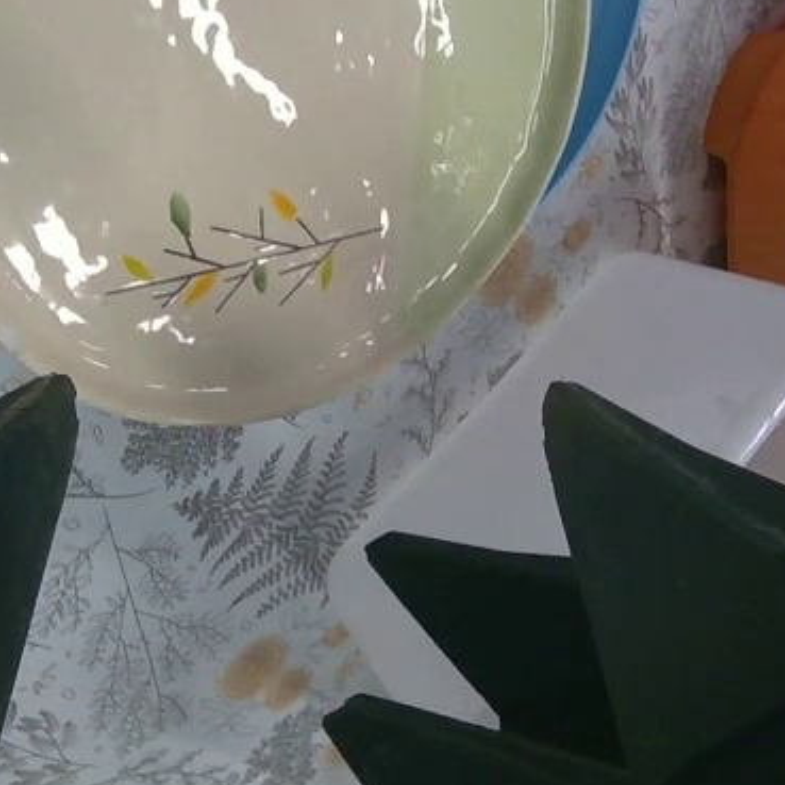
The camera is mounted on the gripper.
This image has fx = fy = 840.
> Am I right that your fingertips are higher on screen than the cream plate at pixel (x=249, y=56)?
no
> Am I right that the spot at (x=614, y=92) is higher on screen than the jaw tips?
yes
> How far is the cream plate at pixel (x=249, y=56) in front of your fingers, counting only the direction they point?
0.112 metres
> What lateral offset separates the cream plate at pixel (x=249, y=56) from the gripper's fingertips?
0.017 metres to the left
